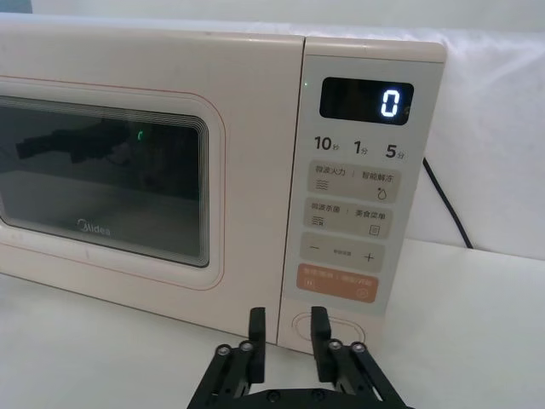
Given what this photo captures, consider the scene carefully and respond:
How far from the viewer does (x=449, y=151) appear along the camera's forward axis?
0.470m

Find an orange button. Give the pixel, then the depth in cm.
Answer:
(337, 284), 24.9 cm

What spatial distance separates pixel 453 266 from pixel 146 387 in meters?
0.408

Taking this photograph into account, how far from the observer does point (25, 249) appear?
0.330m

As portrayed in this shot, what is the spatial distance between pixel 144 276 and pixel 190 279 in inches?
1.85

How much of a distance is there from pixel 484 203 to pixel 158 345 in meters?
0.469

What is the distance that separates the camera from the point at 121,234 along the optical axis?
0.298 meters

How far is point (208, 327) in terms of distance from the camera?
0.994 feet

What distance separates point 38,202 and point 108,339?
0.467 ft

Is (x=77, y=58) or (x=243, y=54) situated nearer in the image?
(x=243, y=54)

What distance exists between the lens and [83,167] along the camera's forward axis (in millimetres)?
281

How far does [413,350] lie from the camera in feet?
1.027

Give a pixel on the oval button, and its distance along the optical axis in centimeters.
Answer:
(344, 331), 26.3 centimeters

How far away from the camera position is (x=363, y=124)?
0.206 meters

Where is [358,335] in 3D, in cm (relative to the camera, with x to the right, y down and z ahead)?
(6.5, 9.8, 26.0)

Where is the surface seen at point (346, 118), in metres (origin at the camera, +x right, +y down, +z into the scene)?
(0.044, -0.056, 0.207)

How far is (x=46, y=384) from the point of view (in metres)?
0.256

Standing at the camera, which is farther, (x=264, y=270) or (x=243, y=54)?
(x=264, y=270)

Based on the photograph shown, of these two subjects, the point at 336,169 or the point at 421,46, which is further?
the point at 336,169
